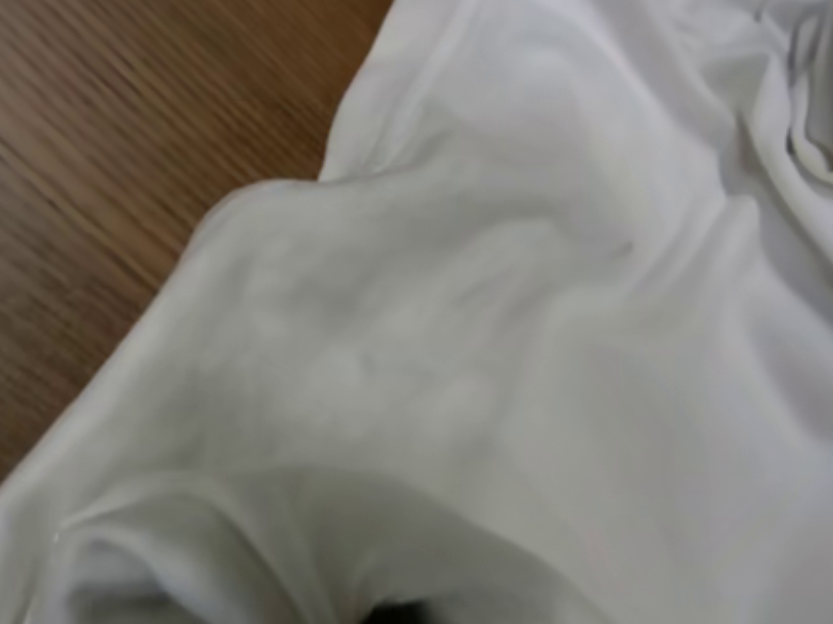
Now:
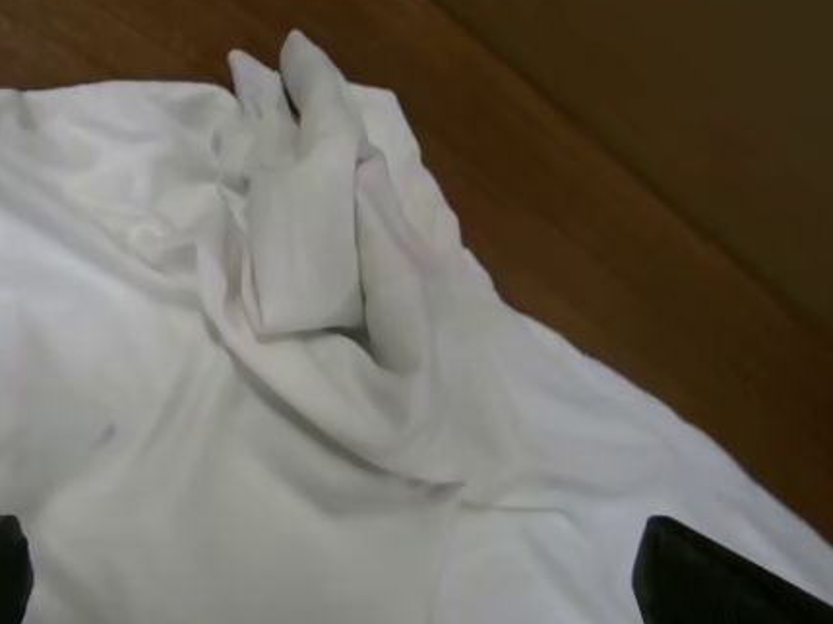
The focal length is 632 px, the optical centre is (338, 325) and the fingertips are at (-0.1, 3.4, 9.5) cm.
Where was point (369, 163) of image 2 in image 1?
out of view
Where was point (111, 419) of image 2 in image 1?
[630, 234]
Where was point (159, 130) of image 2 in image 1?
out of view
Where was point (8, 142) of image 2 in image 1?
out of view
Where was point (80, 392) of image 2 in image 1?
[604, 191]
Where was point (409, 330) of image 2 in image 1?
out of view
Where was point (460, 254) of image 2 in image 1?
out of view
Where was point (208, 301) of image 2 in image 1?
[763, 129]
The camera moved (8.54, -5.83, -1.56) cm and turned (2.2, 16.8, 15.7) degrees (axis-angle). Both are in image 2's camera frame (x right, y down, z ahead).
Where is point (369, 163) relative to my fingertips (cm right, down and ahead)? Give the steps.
Same point in image 1: out of view, so can't triangulate
Estimated depth ≈ 23.1 cm
Right of the camera = (x − centre x) × depth / focal length = (369 − 338) × 23.1 / 632 = 1.1 cm
Down from the camera = (y − centre y) × depth / focal length = (163 − 325) × 23.1 / 632 = -5.9 cm
From the fingertips = (right, down, depth) − fingertips = (1.1, -5.9, 23.1) − (-0.1, 3.4, 9.5) = (1.2, -9.3, 13.6) cm
Between the fingers? no
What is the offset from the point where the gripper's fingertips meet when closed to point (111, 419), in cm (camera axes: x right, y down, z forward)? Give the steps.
Same point in image 1: (630, 234)
Lens distortion: small
Corrected for the turn = (630, 234) rotated by (-2.2, -16.8, -15.7) degrees = (399, 219)
Parallax in x = 399 − 111 = 288 px
Pixels from centre = 399 − 338 = 61 px
Depth = (focal length × move right − pixels from centre × move ahead) / parallax = (632 × 8.54 − 61 × (-1.56)) / 288 = (5397.28 − (-95.16)) / 288 = 5492.44 / 288 = 19.1 cm
Right of the camera = (x − centre x) × depth / focal length = (111 − 338) × 19.1 / 632 = -6.9 cm
Down from the camera = (y − centre y) × depth / focal length = (419 − 325) × 19.1 / 632 = 2.8 cm
From the fingertips = (right, down, depth) − fingertips = (-6.9, 2.8, 19.1) − (-0.1, 3.4, 9.5) = (-6.8, -0.6, 9.6) cm
Between the fingers? no
